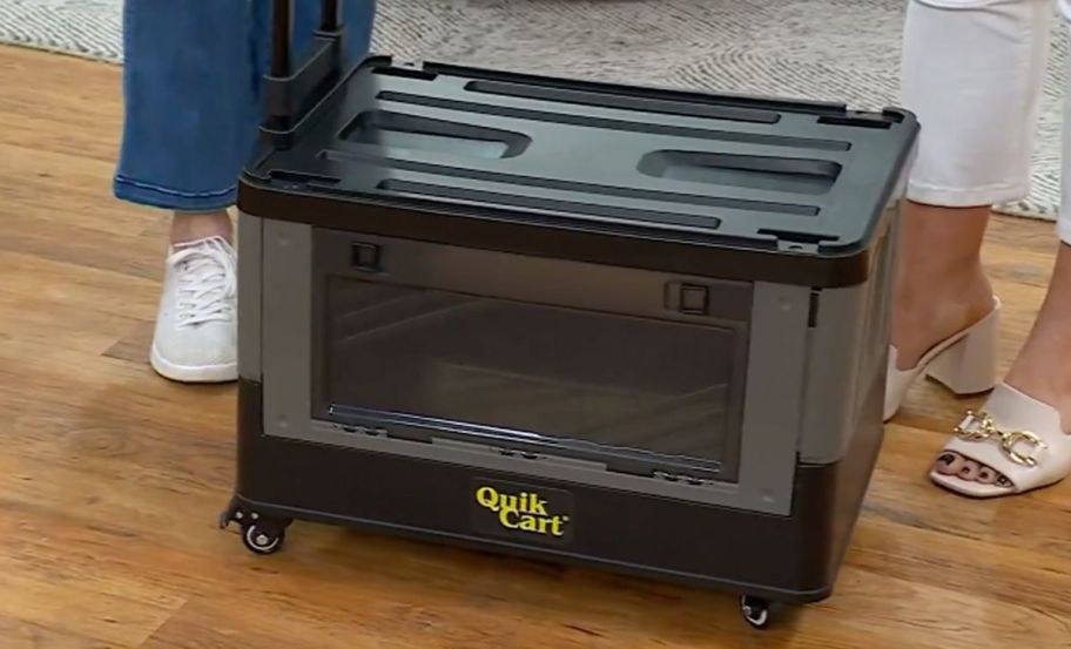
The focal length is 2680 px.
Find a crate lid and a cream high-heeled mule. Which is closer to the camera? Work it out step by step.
Crate lid: at (592, 166), depth: about 217.4 cm
Cream high-heeled mule: at (951, 363), depth: about 255.0 cm
Comparison: 217.4 < 255.0
Answer: crate lid
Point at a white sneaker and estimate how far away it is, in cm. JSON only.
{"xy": [199, 315], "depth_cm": 254.6}
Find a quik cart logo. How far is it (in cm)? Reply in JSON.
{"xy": [523, 512], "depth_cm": 217.2}
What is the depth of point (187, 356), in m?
2.515
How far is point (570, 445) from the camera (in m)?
2.155
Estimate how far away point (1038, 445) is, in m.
2.398
